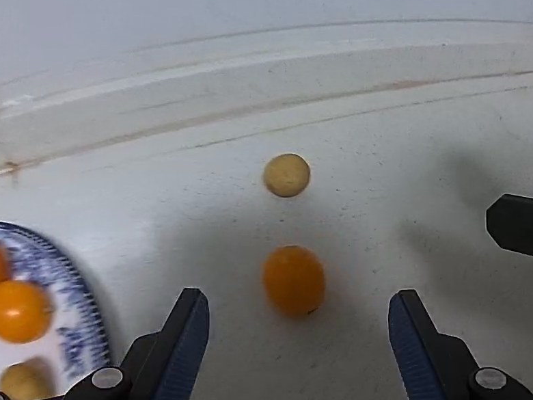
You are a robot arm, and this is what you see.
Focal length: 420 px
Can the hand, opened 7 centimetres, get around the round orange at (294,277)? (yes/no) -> yes
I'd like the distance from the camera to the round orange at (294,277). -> I'd say 19.0 centimetres.
